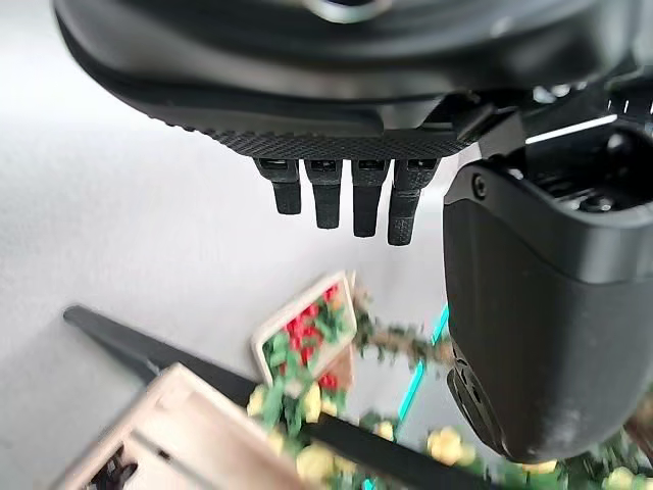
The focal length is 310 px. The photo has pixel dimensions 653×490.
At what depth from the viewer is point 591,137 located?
0.197 feet

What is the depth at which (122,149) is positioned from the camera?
1.921ft

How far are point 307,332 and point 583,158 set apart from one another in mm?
1047

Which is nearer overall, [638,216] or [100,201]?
[638,216]

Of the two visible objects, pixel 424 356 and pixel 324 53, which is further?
pixel 424 356

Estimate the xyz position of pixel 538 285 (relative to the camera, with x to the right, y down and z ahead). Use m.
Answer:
(0.043, 0.006, 0.067)

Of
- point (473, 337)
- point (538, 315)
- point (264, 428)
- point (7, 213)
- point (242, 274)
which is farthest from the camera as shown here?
point (242, 274)

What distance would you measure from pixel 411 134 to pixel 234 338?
89.9 cm

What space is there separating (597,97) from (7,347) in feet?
2.43

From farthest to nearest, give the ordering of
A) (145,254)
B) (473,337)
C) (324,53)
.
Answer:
1. (145,254)
2. (473,337)
3. (324,53)

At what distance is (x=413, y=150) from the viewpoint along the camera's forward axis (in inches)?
3.15

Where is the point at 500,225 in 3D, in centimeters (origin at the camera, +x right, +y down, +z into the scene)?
(3.7, -0.7, 7.1)

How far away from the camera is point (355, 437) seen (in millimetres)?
304

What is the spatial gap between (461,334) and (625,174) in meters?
0.06

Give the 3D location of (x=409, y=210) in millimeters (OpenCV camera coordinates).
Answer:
(32, -22, 146)

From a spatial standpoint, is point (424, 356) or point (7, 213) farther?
point (424, 356)

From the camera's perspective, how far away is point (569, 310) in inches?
2.51

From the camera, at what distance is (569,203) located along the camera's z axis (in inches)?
2.40

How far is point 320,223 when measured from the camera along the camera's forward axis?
17.4 centimetres

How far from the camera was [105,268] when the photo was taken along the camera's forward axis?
588 mm

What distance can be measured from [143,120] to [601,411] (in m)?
0.77

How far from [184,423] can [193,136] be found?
1.964ft

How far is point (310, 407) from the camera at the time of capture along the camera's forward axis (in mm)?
311
